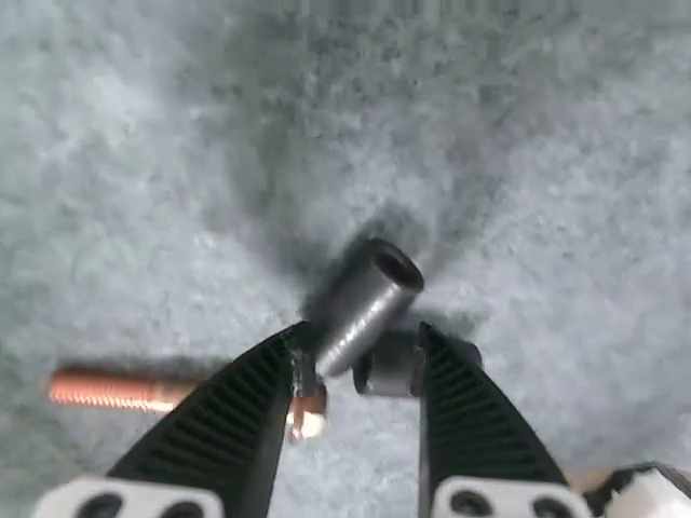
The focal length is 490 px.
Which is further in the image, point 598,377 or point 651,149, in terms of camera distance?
point 598,377

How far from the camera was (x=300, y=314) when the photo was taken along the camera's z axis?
5.34 inches

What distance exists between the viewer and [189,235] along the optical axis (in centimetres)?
11.7

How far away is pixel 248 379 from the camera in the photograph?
0.11 m

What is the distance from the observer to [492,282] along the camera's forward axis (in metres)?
0.14

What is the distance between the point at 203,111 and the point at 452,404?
7.8 cm

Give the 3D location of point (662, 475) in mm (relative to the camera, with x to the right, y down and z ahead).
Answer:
(131, 93, 208)

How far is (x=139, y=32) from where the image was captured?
91 mm

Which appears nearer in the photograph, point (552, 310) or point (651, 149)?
point (651, 149)

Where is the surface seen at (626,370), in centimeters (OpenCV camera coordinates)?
(9.4, 3.9, 17.0)

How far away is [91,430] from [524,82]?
0.15 metres

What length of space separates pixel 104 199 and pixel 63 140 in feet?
0.05

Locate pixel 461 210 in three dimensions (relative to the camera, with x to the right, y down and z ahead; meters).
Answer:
(0.027, -0.012, 0.123)

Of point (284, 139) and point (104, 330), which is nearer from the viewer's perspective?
point (284, 139)

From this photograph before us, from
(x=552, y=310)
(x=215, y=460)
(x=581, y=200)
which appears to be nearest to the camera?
(x=215, y=460)

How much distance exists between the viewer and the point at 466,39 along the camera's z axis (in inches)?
3.92

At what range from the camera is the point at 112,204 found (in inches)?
4.30

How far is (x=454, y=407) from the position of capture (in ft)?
0.32

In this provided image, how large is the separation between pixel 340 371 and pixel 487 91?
2.94 inches

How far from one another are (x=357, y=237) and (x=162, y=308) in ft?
0.18

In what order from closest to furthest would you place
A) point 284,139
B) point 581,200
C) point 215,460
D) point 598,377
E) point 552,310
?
1. point 215,460
2. point 284,139
3. point 581,200
4. point 552,310
5. point 598,377

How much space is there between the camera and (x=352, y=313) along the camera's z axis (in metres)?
0.12

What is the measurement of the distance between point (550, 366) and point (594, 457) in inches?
2.62
